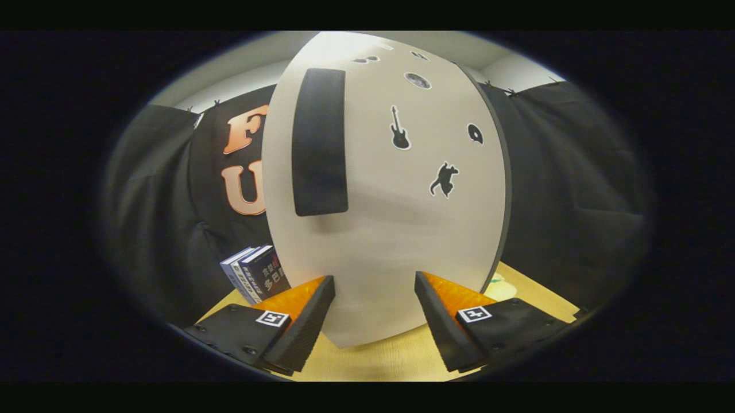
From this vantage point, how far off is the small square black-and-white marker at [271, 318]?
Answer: around 6.9 centimetres
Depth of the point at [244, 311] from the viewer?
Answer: around 6.7 centimetres
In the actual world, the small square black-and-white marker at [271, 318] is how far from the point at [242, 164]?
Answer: around 90.5 centimetres
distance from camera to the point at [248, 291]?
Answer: around 38.3 centimetres
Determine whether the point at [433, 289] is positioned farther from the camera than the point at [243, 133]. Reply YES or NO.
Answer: NO
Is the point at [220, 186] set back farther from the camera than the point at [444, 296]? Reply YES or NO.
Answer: YES
